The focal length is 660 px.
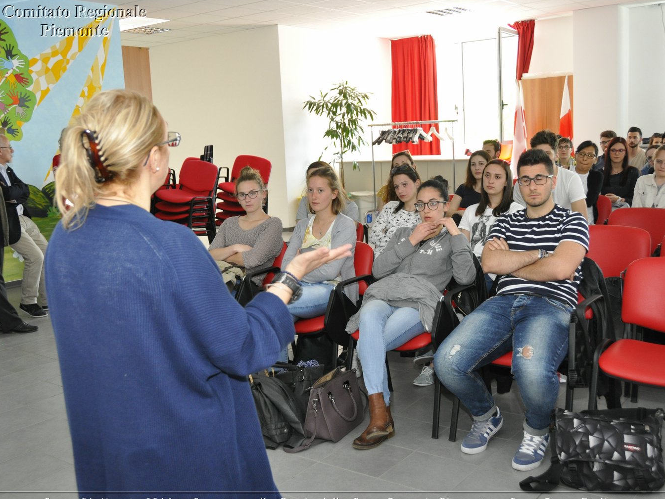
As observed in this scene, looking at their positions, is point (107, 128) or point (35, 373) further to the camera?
point (35, 373)

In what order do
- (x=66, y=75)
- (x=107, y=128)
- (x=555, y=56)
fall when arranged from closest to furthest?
1. (x=107, y=128)
2. (x=66, y=75)
3. (x=555, y=56)

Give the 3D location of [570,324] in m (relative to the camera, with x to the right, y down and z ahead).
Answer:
(1.02, 0.32, 2.80)

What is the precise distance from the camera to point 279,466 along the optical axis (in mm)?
2915

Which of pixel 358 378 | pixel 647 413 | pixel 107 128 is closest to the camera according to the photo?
pixel 107 128

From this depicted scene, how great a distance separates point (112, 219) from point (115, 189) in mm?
79

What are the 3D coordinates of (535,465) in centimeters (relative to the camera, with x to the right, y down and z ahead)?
(85, 91, 275)

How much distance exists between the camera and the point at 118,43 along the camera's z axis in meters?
8.24

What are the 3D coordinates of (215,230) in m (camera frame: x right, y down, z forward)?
(-1.58, -0.25, 8.90)

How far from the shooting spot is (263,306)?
1.42 meters

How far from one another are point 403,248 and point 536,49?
9.26 meters

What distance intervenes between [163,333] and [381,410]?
2.02m

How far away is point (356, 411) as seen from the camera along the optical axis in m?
3.22

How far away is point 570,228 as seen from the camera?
3076 millimetres

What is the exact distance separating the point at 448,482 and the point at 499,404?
895 millimetres

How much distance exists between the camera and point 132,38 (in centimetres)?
1084

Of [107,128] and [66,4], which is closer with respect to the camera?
[107,128]

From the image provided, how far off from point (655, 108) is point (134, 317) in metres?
11.0

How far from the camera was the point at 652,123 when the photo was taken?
412 inches

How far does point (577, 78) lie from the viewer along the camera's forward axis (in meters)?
10.4

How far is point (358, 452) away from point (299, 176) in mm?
7902

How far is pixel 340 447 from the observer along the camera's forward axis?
3.09m

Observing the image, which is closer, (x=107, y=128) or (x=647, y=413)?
(x=107, y=128)
